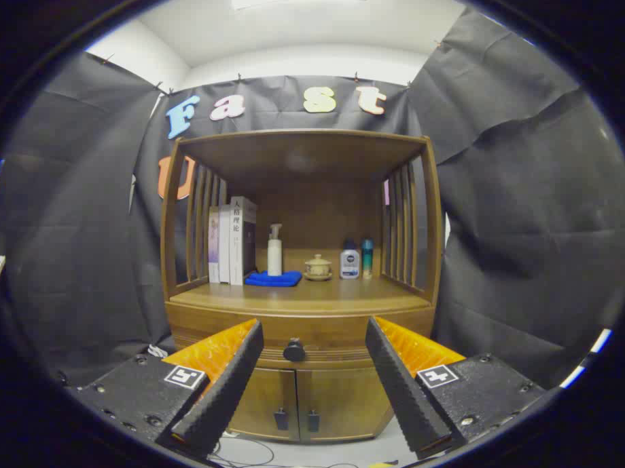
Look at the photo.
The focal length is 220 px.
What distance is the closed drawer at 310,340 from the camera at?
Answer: Around 34.5 centimeters.
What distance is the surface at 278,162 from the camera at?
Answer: Around 54.4 centimeters.
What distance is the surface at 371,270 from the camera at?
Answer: Around 70.4 centimeters.
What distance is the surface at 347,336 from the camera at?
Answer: Around 34.6 centimeters.
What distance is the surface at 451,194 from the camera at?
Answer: Around 88.0 centimeters.
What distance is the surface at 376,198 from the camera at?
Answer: Around 71.9 centimeters.
